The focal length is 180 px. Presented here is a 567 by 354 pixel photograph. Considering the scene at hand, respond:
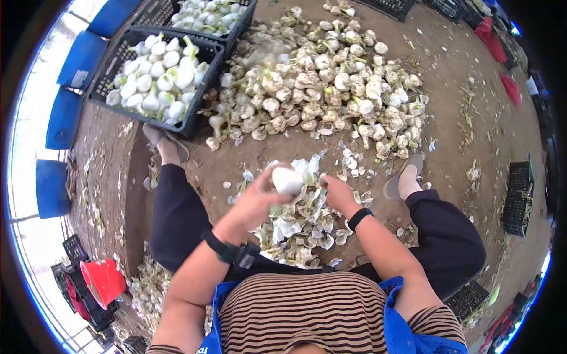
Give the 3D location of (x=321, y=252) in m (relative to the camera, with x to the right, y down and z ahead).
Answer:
(0.144, 0.270, 0.622)

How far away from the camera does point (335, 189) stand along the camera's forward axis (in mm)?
419

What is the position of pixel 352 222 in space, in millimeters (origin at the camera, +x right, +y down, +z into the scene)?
(154, 96, 373)

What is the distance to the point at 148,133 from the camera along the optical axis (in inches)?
21.78

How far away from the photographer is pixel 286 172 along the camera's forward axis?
309mm

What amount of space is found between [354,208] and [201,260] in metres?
0.330

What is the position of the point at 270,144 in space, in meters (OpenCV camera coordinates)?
(-0.040, -0.121, 0.605)

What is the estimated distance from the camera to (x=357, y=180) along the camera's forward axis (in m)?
0.603

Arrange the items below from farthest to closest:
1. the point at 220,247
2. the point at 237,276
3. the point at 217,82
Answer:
1. the point at 217,82
2. the point at 237,276
3. the point at 220,247

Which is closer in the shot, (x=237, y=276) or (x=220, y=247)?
(x=220, y=247)

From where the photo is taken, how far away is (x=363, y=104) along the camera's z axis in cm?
46.3

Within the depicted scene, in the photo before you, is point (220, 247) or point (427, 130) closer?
point (220, 247)

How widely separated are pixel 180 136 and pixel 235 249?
542mm

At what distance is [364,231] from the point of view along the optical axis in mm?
341

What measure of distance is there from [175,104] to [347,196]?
0.530 meters

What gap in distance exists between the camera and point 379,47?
0.522 m

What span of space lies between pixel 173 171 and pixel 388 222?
796 mm

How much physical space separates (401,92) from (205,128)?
731 mm

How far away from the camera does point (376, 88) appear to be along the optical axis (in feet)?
1.377

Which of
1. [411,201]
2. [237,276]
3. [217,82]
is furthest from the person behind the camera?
[217,82]

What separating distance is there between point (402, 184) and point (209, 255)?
58.9 centimetres

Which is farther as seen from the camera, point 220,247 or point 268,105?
point 268,105

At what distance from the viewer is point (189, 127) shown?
0.610 m
